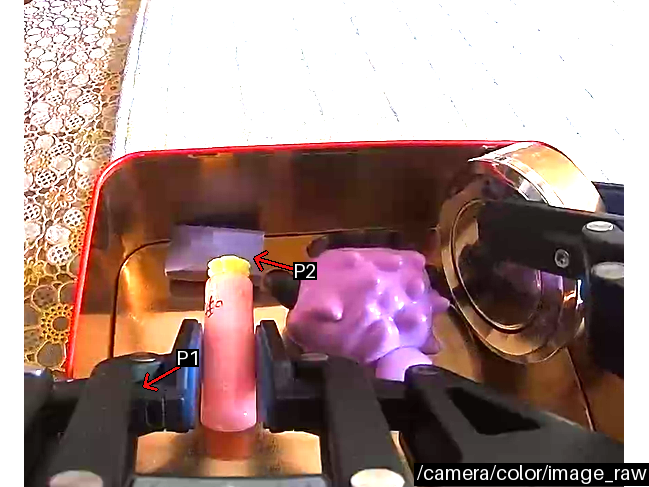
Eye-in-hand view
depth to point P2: 19.3 cm
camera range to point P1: 9.4 cm
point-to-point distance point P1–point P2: 10.2 cm
